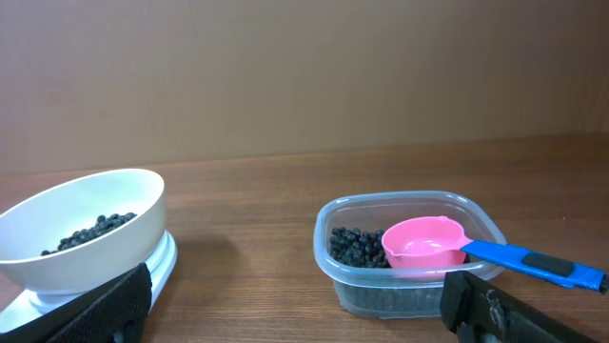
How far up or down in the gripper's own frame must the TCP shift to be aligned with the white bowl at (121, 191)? Move 11.7 centimeters down.
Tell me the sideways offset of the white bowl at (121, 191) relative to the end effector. I'd say 23.4 centimeters to the left.
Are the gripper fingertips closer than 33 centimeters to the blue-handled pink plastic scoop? Yes.
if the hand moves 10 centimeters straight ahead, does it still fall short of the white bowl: Yes.
